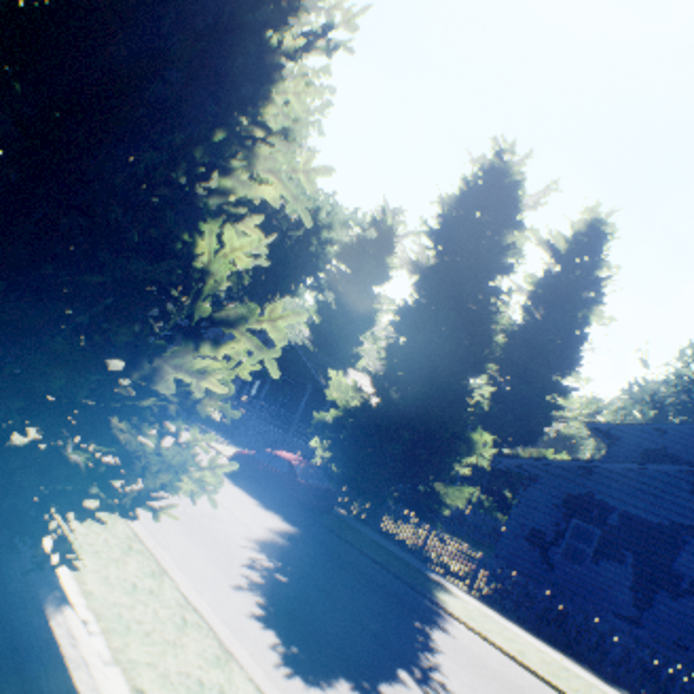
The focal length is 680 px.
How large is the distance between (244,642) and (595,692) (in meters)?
9.76

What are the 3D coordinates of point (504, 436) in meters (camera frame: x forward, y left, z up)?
(51.77, -11.83, -6.99)

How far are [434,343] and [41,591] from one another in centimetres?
1978

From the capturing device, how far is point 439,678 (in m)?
12.3

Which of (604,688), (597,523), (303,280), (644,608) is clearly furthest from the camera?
(303,280)

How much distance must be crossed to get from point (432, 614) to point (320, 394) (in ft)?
110

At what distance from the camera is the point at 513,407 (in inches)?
2018

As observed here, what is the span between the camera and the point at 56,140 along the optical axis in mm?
7091

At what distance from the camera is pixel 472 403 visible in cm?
2551

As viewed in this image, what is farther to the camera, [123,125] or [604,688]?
[604,688]

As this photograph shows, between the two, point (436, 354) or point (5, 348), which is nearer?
point (5, 348)

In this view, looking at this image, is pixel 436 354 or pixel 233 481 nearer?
pixel 233 481

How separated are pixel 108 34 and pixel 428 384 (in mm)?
20326

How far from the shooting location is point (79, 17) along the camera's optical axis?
7.70 m

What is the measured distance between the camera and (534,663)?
52.0ft

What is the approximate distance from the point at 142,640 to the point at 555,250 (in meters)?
49.5

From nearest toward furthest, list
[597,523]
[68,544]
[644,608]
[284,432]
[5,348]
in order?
[5,348]
[68,544]
[644,608]
[597,523]
[284,432]

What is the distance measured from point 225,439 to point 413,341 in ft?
42.9

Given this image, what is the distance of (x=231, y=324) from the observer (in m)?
8.37

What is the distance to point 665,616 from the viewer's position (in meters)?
22.0

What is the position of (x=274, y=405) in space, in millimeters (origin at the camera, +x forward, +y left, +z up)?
(54288, 5987, -4861)

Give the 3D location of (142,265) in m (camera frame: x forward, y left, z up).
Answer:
(7.25, 2.21, 0.86)

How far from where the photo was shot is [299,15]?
370 inches
